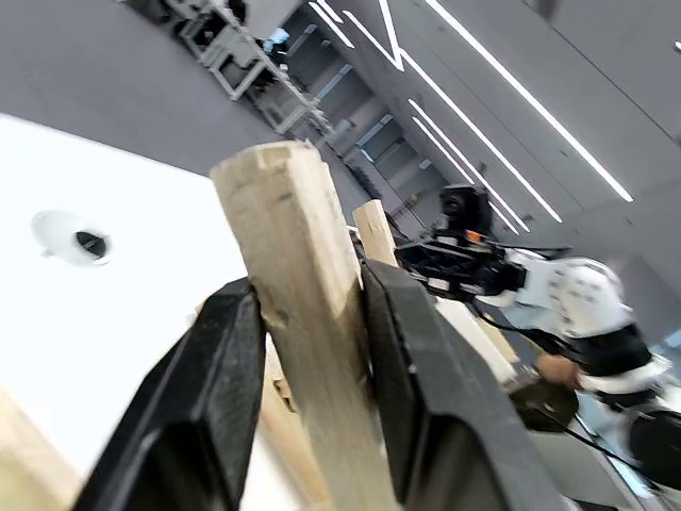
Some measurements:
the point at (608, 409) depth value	33.5 cm
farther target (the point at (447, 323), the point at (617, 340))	The point at (617, 340)
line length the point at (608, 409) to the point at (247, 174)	43.8 cm
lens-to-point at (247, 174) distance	7.2 cm
